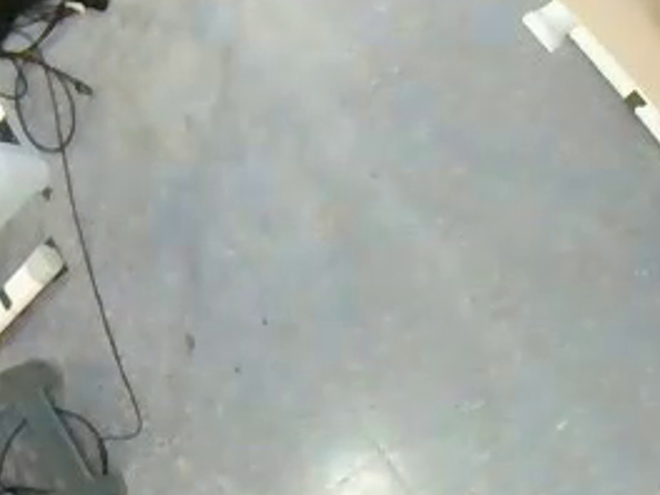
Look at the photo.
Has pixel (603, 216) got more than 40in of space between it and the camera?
Yes
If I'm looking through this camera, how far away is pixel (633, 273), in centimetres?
130.4cm
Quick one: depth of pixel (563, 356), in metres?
1.339m
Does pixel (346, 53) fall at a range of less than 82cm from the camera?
No
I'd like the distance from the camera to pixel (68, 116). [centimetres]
164.0cm
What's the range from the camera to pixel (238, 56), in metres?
1.519m
